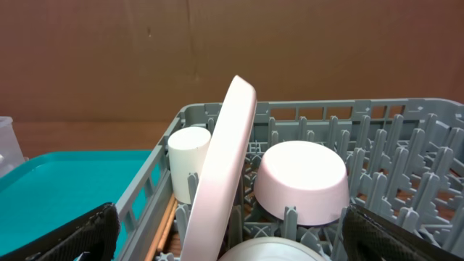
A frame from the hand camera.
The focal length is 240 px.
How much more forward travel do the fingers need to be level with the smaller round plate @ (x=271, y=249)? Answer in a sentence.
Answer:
Projected onto the approach axis, the distance from the fingertips to the smaller round plate @ (x=271, y=249) comes to 5.2cm.
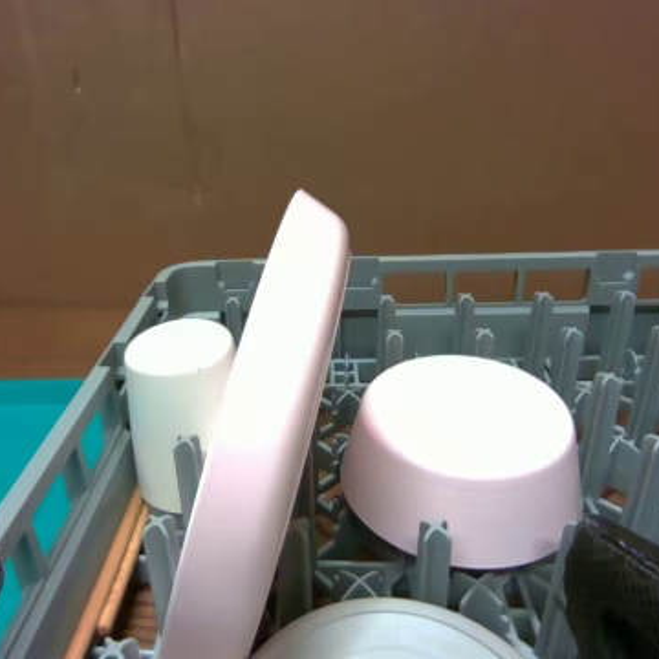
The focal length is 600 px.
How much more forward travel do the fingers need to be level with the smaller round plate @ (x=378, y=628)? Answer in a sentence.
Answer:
Projected onto the approach axis, the distance from the fingertips to the smaller round plate comes to 5.2cm.
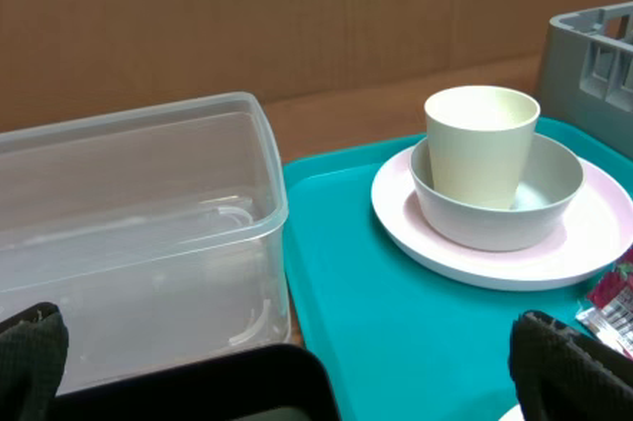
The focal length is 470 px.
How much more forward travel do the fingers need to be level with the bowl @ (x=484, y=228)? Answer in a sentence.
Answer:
Projected onto the approach axis, the distance from the fingertips to the bowl comes to 19.1cm.
